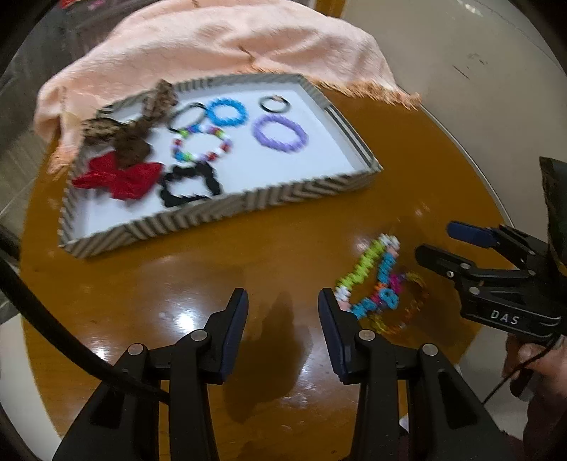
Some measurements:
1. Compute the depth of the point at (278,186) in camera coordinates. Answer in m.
approx. 0.173 meters
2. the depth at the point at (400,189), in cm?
approx. 25.2 centimeters
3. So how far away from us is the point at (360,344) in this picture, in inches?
approx. 2.8 inches
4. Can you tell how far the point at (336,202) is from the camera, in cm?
approx. 22.2 centimeters
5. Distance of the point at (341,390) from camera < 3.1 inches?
no
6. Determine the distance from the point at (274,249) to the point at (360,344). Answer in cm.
approx. 12.7 centimeters
